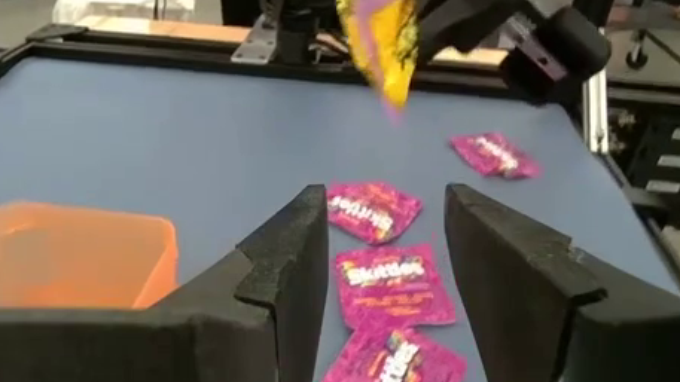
**Question:** In 3D, how far are the fingertips from the magenta packet seen at x=393, y=295? Measure in centimeters. A rough figure will do. Number only.
**Answer:** 26

**Question:** left/right distance from the fingertips to the orange bin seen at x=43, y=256
Measure in centimeters. A rough figure will do. Number only. Use signs: + is right.
**Answer:** -21

**Question:** How much more must the gripper move forward for its fingers to be level with the orange bin? Measure in centimeters. A rough figure will do. Number only.
**Answer:** 18

